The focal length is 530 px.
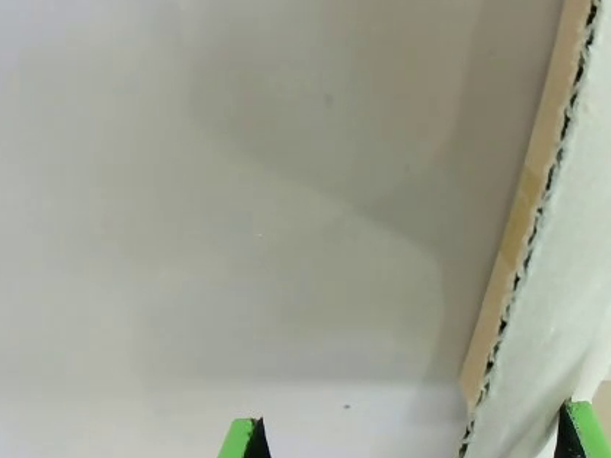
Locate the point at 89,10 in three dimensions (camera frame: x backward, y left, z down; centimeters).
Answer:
(-21.0, 9.7, -9.7)

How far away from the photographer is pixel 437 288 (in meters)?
0.28

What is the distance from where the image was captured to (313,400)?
0.31 meters

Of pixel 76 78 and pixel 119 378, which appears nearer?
pixel 76 78

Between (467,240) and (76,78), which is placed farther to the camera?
(467,240)

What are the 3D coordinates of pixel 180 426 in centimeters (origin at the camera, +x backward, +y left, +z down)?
(-31.2, 8.1, 12.2)

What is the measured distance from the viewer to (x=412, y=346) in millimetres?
295

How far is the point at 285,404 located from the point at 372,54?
0.20 m

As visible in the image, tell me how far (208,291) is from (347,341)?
0.269 feet

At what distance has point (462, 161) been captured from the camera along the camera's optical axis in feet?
0.82

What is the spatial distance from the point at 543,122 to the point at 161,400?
0.868 feet

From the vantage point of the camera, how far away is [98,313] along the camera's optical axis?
27.4cm

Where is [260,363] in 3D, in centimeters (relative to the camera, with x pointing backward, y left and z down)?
(-29.4, 2.6, 7.6)

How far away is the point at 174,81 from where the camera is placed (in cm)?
22.7

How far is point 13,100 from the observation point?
0.22 meters

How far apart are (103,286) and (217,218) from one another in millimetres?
74

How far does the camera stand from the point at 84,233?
255 millimetres

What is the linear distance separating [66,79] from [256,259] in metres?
0.13

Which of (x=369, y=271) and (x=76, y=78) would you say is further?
(x=369, y=271)

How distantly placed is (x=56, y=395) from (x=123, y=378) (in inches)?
2.05

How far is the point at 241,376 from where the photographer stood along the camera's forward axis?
29.7 centimetres
